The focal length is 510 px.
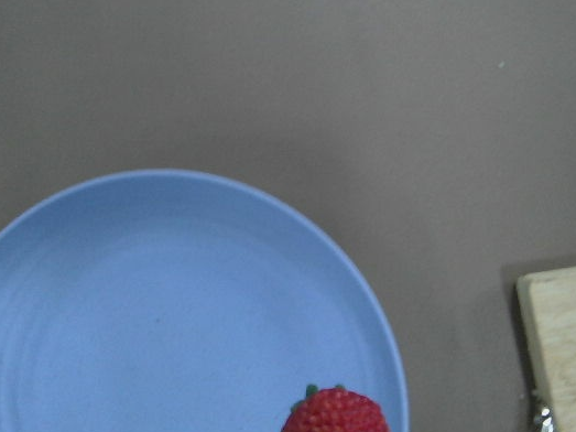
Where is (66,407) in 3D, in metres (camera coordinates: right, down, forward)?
(-0.112, 0.097, 0.262)

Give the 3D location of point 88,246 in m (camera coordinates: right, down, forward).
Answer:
(-0.100, 0.015, 0.257)

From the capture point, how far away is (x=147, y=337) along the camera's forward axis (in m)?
0.262

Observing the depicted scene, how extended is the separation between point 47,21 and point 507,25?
24.3cm

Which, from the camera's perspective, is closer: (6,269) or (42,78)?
(6,269)

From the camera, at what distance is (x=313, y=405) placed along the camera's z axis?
13.4cm

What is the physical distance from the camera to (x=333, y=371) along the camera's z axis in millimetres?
252

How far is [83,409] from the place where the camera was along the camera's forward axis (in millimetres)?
262

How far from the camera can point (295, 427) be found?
132mm

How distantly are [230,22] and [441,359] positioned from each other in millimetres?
205

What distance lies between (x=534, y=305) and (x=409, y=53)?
0.457 ft

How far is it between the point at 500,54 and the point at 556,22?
33mm

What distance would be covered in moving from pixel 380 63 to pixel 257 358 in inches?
6.44

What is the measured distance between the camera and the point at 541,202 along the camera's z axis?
256mm

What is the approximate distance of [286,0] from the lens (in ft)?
0.869

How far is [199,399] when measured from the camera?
25.9 cm

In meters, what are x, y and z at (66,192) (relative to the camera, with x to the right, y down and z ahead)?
(-0.104, -0.011, 0.239)

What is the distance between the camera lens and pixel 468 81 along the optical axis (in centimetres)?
25.9

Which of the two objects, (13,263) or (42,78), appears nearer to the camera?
(13,263)

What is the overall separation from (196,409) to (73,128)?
0.159 meters
